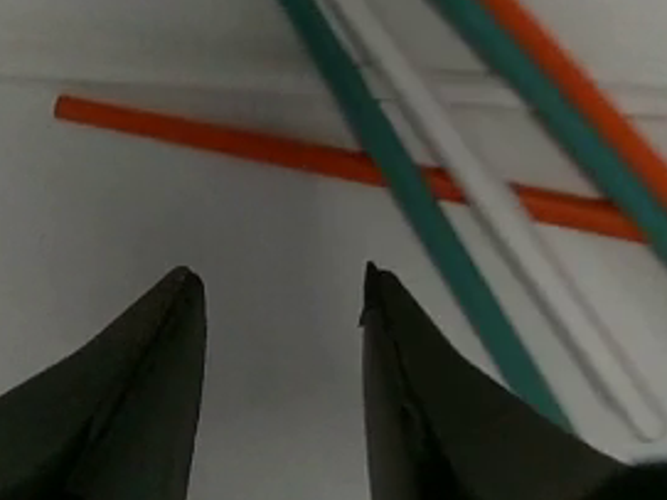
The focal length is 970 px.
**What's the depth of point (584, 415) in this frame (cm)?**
21 cm

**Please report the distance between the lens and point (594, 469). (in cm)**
8 cm

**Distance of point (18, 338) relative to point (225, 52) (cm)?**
8 cm

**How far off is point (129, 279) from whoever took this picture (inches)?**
8 in

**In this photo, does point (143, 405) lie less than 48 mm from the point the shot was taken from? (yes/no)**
No

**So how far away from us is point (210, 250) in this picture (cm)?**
19 cm

